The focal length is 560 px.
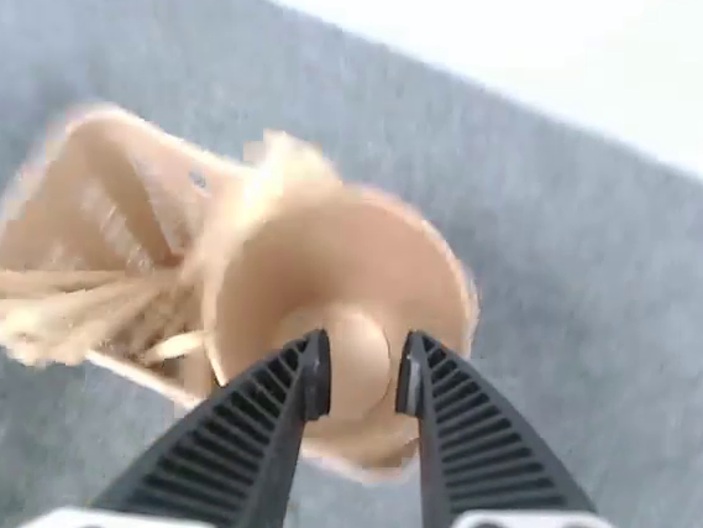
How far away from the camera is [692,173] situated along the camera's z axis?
1.299 feet

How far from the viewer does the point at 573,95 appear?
375 millimetres

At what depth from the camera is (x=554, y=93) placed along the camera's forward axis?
0.380m

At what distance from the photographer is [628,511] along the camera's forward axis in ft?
1.063

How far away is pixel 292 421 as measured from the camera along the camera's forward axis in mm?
108

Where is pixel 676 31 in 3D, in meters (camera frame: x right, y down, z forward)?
(0.179, -0.128, 0.300)

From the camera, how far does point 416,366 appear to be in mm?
119

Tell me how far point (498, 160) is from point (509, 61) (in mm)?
66

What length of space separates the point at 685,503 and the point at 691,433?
4.2cm

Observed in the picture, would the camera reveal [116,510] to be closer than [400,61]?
Yes

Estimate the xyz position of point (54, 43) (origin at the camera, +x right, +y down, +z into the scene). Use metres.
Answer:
(-0.195, -0.145, 0.375)

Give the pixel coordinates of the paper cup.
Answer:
[339,273]

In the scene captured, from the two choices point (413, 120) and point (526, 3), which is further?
point (413, 120)

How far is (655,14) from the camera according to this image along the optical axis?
297 mm

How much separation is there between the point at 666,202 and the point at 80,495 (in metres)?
0.414

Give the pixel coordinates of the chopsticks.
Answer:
(67, 298)

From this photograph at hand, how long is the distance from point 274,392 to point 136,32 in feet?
1.163

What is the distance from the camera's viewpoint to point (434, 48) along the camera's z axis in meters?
0.388

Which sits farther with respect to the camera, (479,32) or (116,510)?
(479,32)
